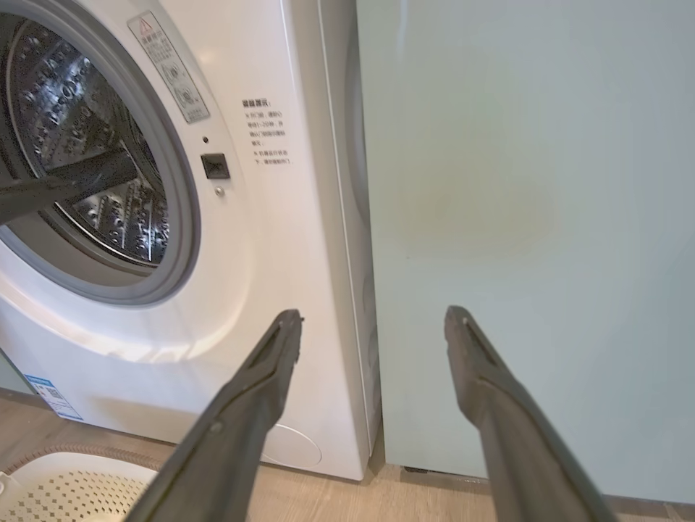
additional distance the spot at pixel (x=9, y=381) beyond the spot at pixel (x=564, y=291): 0.385 m
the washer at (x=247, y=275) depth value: 0.364 m
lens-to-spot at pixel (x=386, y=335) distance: 0.358 m
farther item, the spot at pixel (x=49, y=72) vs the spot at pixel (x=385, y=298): the spot at pixel (x=49, y=72)
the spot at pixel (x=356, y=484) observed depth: 0.543 m
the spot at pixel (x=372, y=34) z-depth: 0.227 m
